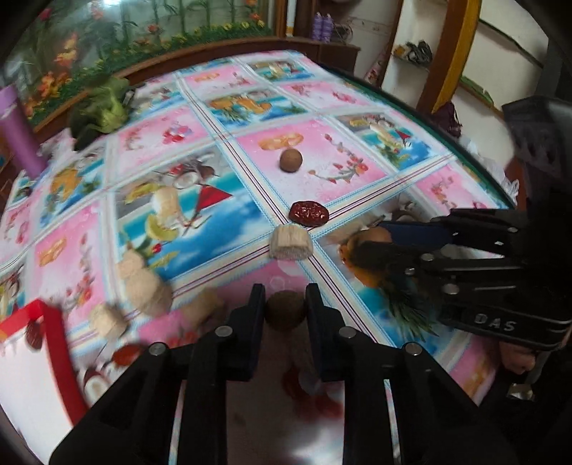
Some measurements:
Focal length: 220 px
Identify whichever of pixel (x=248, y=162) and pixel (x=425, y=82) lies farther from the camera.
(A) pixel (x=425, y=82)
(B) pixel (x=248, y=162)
(A)
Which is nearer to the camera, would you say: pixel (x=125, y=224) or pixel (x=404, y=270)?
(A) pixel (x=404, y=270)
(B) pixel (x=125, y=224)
(A)
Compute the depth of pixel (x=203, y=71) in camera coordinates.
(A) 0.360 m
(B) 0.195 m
(A)
